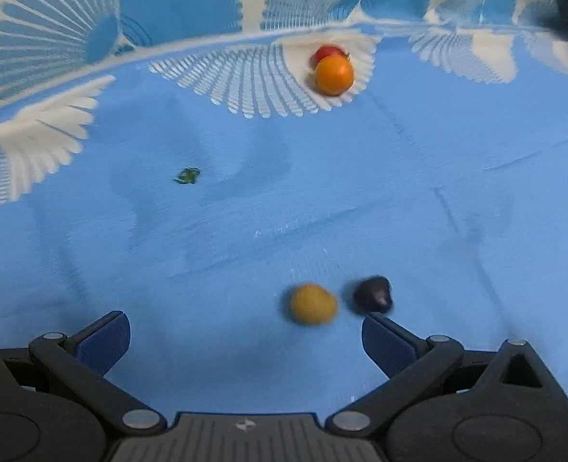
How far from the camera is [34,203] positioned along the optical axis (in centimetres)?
23.8

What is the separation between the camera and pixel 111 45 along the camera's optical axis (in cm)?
29.6

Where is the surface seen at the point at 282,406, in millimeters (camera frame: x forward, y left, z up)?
(195, -1, -104)

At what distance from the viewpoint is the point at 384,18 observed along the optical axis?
0.414 m

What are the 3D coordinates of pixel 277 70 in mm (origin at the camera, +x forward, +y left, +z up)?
(331, 4, 159)

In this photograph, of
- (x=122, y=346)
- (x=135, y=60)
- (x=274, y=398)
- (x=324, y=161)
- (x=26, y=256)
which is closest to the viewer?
(x=122, y=346)

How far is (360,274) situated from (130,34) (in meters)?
0.312

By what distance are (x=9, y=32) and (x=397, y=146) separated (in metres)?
0.382

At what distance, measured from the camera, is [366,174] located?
0.284 metres

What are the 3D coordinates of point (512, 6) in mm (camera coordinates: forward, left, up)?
(500, -470, 438)

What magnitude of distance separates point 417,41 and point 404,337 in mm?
425

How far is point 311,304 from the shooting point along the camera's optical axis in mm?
212

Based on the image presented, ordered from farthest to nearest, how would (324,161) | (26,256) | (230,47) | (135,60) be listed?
1. (230,47)
2. (135,60)
3. (324,161)
4. (26,256)

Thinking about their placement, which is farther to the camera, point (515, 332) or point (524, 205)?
point (524, 205)

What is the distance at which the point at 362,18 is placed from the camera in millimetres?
403

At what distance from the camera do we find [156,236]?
23.8 cm

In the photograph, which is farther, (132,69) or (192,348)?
(132,69)

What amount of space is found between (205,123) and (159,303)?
0.505 ft

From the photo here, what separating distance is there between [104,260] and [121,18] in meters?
0.240

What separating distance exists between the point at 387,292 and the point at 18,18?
389 millimetres

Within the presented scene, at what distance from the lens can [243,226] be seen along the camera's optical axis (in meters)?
0.249

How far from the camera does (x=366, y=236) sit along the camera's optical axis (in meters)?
0.257

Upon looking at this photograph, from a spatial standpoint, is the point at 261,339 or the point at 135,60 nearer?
the point at 261,339
